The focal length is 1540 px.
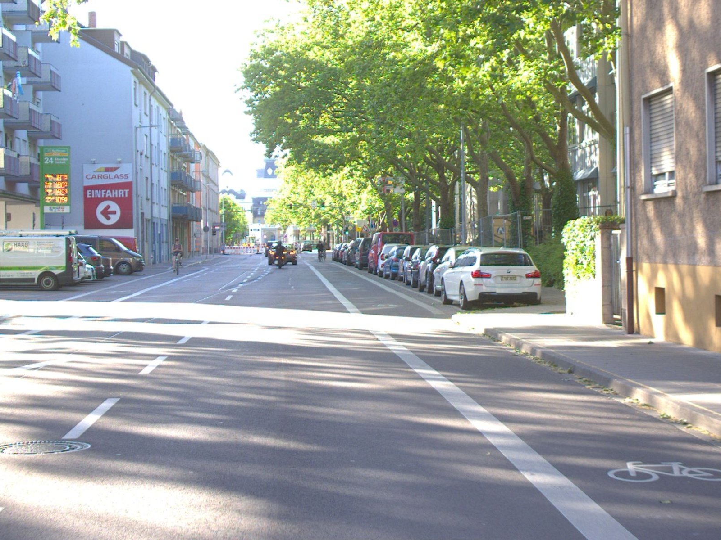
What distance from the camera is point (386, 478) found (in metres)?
9.74

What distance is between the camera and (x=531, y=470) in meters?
10.0

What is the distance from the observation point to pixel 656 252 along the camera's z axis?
22.4m

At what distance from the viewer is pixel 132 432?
469 inches

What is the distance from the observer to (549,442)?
11.5 metres

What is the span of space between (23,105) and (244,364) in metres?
57.2

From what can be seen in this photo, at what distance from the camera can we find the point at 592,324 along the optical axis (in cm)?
2451

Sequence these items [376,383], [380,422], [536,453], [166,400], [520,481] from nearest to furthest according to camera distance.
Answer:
[520,481], [536,453], [380,422], [166,400], [376,383]

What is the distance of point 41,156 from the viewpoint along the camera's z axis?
79.8m

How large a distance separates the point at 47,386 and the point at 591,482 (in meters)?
7.52

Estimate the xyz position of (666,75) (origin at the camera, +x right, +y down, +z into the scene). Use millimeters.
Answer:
(4280, -2708, 21600)

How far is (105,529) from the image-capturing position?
8062 mm

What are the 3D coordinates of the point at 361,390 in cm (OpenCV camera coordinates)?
(1, 120, 1540)

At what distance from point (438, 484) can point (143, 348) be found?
1183 cm

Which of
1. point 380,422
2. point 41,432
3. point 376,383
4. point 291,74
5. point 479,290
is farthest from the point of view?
point 291,74

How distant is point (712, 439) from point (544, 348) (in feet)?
32.1

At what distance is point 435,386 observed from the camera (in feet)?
51.5

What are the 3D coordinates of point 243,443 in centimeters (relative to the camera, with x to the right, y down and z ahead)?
(-86, 126, 1131)

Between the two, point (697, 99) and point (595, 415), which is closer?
point (595, 415)

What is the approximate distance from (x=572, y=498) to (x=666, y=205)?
1337 centimetres

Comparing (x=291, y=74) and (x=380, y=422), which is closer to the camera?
(x=380, y=422)

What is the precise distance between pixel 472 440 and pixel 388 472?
159cm
